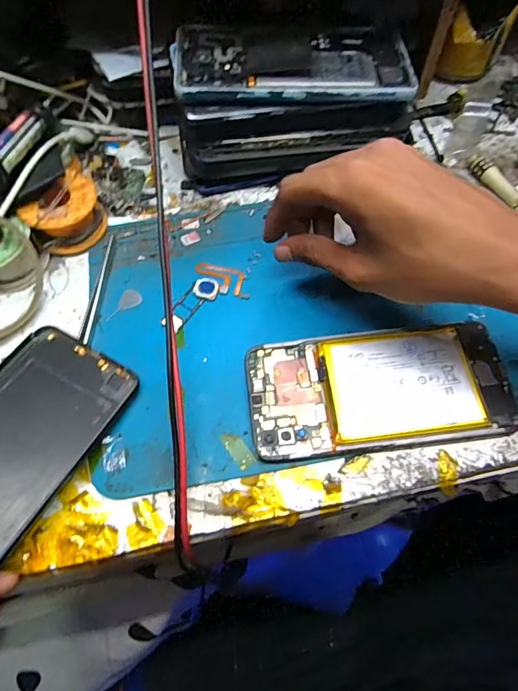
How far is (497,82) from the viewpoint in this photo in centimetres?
38.0

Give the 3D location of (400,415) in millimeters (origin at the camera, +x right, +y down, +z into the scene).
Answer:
(82, 41, 244)

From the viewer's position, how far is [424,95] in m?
0.372

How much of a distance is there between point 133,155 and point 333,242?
0.215m

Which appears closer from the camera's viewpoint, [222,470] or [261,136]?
[222,470]

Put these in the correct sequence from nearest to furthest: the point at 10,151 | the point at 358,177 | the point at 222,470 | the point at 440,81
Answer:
the point at 358,177 → the point at 222,470 → the point at 10,151 → the point at 440,81

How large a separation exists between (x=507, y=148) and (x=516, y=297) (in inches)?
9.11

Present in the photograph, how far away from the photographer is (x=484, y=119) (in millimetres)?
357

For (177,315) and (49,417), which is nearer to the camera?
(49,417)

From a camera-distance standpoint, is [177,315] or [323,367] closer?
[323,367]

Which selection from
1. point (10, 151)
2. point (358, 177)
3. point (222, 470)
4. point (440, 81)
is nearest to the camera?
point (358, 177)

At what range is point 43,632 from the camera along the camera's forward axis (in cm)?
34.6

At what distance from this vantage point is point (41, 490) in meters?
0.229

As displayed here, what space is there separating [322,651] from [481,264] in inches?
17.85

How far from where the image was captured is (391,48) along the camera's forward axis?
0.972 ft

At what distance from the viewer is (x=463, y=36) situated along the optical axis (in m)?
0.354

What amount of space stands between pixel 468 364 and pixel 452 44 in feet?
0.970

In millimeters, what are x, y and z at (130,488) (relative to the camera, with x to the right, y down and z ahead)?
(-72, 80, 237)

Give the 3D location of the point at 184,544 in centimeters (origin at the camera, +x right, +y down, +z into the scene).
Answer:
(-4.0, 10.5, 22.4)

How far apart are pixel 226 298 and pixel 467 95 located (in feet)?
0.934

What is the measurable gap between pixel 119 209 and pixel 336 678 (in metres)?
0.497

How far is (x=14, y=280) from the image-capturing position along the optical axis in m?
0.303

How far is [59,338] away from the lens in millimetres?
270
